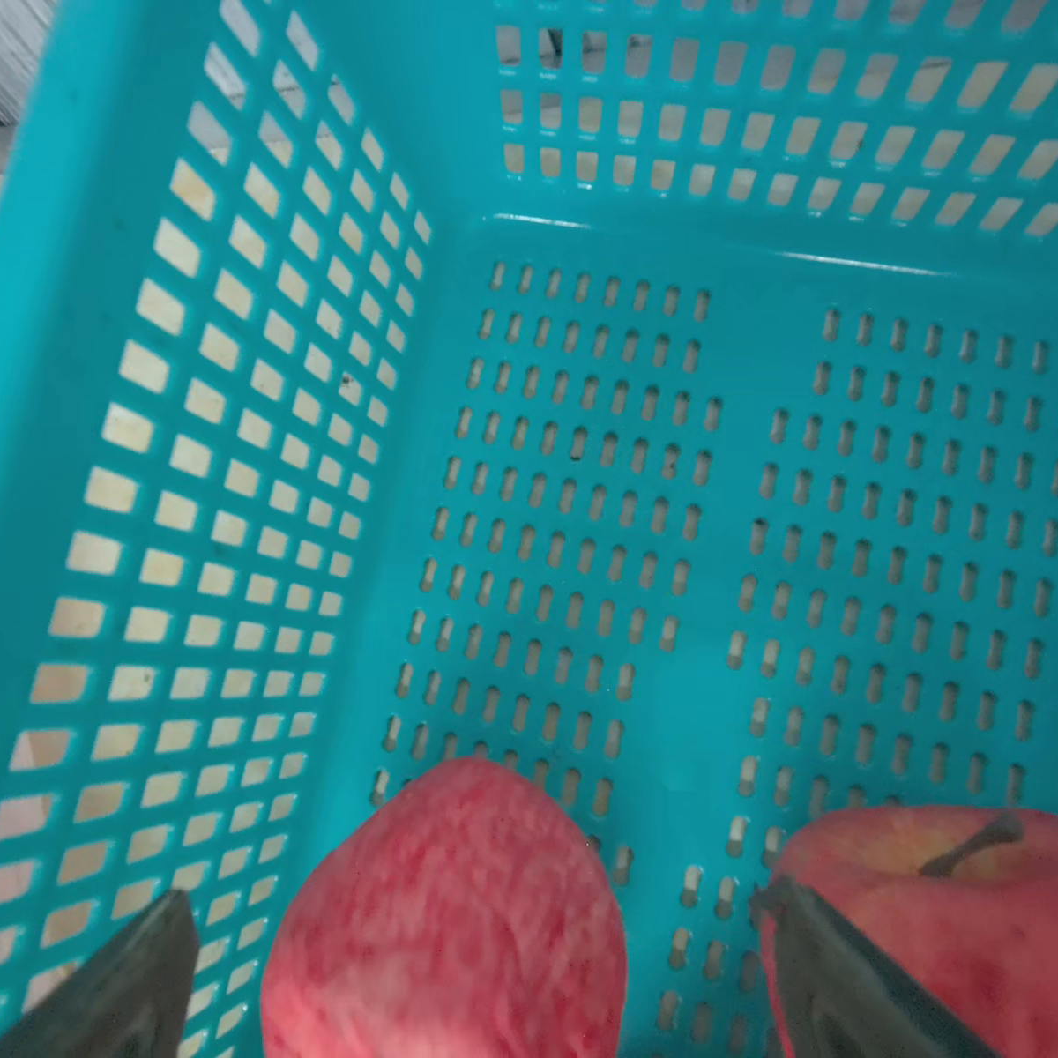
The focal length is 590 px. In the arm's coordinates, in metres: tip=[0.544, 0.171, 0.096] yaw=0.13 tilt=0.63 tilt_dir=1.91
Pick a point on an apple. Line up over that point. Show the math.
Apple: at (432, 962)
Going straight down, the gripper lands at: (510, 852)
Offset right in the image ≈ -0.013 m
Offset up in the image ≈ -0.014 m
Image right, in the arm's axes = (cos(yaw), sin(yaw)) = (cos(0.13), sin(0.13)) = (0.992, 0.130)
Image up, in the arm's axes = (-sin(yaw), cos(yaw)) = (-0.130, 0.992)
Move = offset right × image right + offset up × image up = -0.013 × (0.992, 0.130) + (-0.014) × (-0.130, 0.992) = (-0.011, -0.016) m
Goal = tip + move = (0.544, 0.171) + (-0.011, -0.016) = (0.533, 0.155) m
Distance to move = √((-0.011)² + (-0.016)²) = 0.019 m
Lined up before the move (within 0.02 m)? 0.019 < 0.02, so yes
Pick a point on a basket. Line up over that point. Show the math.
Basket: at (220, 459)
Going straight down, the gripper lands at: (510, 852)
Offset right in the image ≈ -0.059 m
Offset up in the image ≈ 0.073 m
Image right, in the arm's axes = (cos(yaw), sin(yaw)) = (cos(0.13), sin(0.13)) = (0.992, 0.130)
Image up, in the arm's axes = (-sin(yaw), cos(yaw)) = (-0.130, 0.992)
Move = offset right × image right + offset up × image up = -0.059 × (0.992, 0.130) + 0.073 × (-0.130, 0.992) = (-0.068, 0.065) m
Goal = tip + move = (0.544, 0.171) + (-0.068, 0.065) = (0.476, 0.236) m
Distance to move = √((-0.068)² + 0.065²) = 0.094 m
Lined up before the move (within 0.02 m)? 0.094 ≥ 0.02, so no
